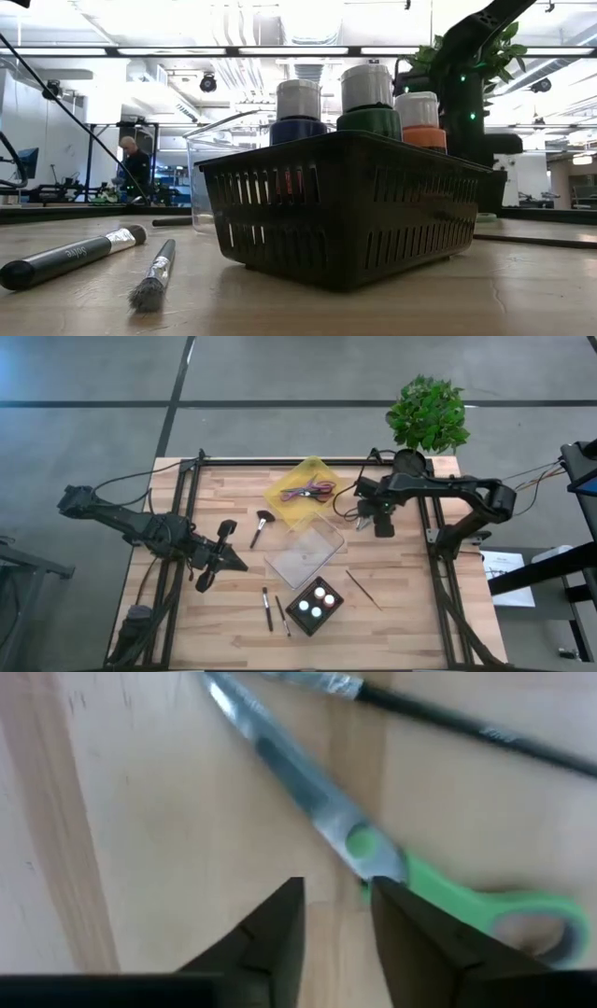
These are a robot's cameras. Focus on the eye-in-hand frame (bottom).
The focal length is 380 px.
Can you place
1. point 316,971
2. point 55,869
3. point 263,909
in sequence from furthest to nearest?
point 316,971 > point 55,869 > point 263,909

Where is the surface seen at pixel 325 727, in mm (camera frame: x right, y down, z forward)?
(9, -37, 123)

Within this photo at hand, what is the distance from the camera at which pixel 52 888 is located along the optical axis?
0.14 meters

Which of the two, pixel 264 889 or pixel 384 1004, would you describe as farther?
pixel 384 1004

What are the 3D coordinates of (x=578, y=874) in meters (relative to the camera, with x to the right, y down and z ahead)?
(0.117, 0.014, 0.153)

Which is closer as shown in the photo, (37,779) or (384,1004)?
(37,779)

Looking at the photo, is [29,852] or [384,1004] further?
[384,1004]

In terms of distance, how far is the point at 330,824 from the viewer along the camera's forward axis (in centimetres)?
13.1

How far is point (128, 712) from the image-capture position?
118 mm

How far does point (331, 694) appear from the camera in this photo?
0.12 meters

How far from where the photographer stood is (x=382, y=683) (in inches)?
4.70

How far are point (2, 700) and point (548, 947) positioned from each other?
0.22 metres

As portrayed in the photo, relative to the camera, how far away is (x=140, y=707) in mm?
117

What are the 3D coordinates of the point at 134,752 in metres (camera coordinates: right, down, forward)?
(-0.053, -0.028, 0.122)

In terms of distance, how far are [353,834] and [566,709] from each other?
0.283 feet

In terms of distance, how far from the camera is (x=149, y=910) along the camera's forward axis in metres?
0.14

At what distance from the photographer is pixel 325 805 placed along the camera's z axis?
0.13 metres

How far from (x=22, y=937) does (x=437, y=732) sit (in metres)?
0.17

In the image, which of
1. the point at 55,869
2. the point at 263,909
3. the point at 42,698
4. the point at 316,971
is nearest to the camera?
the point at 263,909

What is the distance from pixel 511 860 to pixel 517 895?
0.01m

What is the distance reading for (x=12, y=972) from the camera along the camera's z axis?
15.0 centimetres

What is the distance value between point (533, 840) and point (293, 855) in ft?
0.31
